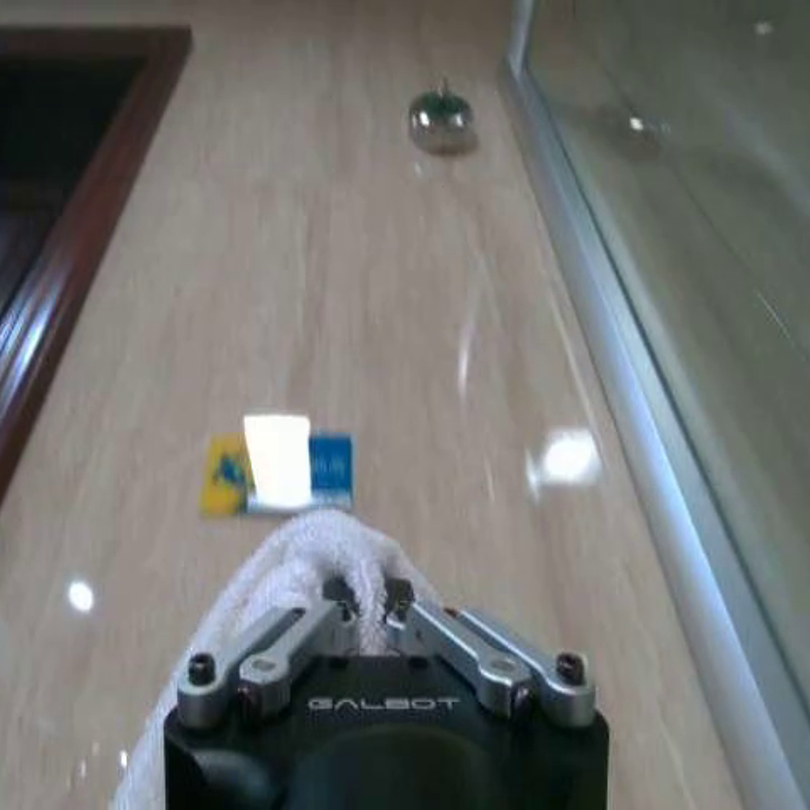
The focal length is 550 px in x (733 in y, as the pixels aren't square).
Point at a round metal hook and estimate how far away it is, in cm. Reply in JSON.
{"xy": [439, 115], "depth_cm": 75.4}
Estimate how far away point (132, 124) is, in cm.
77.1
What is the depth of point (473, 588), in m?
0.389
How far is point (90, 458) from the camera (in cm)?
45.8
